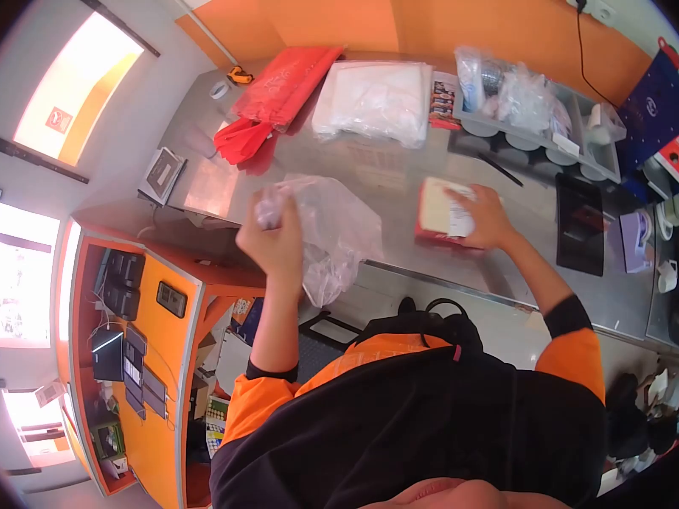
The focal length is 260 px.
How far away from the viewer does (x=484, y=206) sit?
438 millimetres

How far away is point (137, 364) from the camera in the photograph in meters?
0.76

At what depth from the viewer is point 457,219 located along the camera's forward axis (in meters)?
0.46

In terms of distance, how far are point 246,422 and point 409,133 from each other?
2.091ft

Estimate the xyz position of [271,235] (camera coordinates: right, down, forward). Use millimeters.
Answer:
(-74, -20, 280)

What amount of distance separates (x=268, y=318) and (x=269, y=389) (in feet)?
0.33

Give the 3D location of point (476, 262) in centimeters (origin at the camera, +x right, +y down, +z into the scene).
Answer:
(34.3, 1.9, 59.4)

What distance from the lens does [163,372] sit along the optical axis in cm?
71.8

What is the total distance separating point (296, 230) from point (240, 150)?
21.93 inches

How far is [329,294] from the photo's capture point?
0.41 meters

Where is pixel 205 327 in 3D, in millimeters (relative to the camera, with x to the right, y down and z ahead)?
(-450, 239, 773)

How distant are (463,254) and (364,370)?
1.420 ft

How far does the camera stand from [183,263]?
4.480ft

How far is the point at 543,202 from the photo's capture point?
23.05 inches

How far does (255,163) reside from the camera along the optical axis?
0.78 meters

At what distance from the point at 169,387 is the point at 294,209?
2.876 feet

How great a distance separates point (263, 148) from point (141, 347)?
86.5 centimetres

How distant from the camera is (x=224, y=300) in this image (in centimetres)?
88.3
